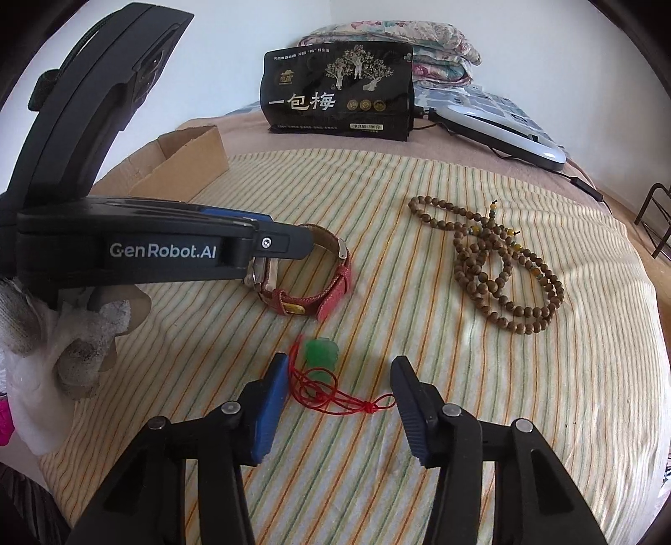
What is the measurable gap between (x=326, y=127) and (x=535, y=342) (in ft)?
1.209

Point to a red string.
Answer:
(336, 398)

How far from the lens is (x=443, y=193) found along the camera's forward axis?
211mm

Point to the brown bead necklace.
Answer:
(495, 268)

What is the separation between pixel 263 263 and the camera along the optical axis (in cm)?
14.6

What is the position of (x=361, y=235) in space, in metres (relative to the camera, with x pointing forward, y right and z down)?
(0.182, 0.017, -0.040)

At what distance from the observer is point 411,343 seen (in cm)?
13.2

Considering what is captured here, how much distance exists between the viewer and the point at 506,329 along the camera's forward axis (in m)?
0.129

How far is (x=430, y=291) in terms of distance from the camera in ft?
0.490

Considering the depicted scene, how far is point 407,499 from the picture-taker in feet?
0.278

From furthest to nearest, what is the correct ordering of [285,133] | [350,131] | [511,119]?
[511,119] > [285,133] > [350,131]

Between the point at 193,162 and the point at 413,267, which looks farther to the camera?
the point at 193,162

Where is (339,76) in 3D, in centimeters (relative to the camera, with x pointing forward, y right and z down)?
(27.1, 0.3, -30.4)

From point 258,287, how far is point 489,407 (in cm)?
14.1

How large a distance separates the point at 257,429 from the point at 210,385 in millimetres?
72

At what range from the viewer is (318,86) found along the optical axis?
0.947 ft

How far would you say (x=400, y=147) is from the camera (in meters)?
0.292

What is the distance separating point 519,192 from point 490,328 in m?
0.189

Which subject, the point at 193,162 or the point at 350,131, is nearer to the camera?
the point at 193,162

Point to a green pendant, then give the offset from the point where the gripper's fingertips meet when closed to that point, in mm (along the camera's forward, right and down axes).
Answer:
[321,354], offset (1, -9, -4)
